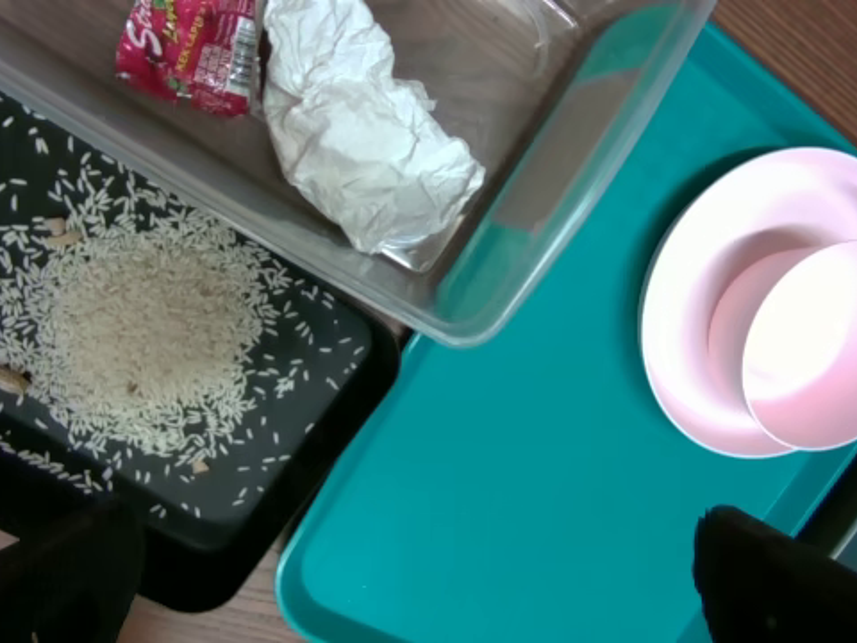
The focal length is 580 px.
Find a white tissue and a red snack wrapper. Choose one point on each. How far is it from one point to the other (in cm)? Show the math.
White tissue: pixel (374, 163), depth ≈ 25.5 cm
Red snack wrapper: pixel (188, 47), depth ≈ 25.8 cm
Difference in the image plane ≈ 9.9 cm
Depth difference = 25.8 − 25.5 = 0.3 cm
Total distance = √(difference in the image plane² + depth difference²) = √(9.9² + 0.3²) = 9.9 cm
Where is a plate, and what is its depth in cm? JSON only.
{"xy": [806, 197], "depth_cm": 33.9}
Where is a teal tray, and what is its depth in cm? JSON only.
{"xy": [520, 490], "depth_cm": 36.2}
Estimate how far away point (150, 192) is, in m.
0.283
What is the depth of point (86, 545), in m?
0.079
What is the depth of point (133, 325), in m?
0.296
